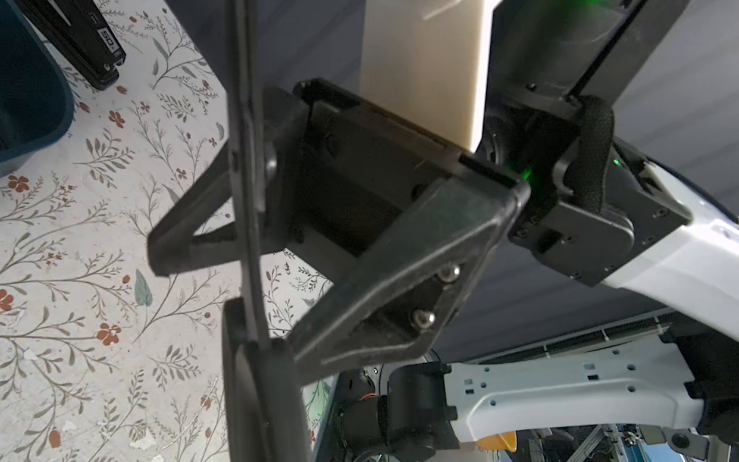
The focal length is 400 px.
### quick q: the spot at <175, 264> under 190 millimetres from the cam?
yes

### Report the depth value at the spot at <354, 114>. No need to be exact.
roughly 158 millimetres

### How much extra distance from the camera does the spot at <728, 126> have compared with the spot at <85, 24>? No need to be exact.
roughly 257 millimetres

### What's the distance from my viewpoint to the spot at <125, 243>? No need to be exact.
roughly 327 millimetres

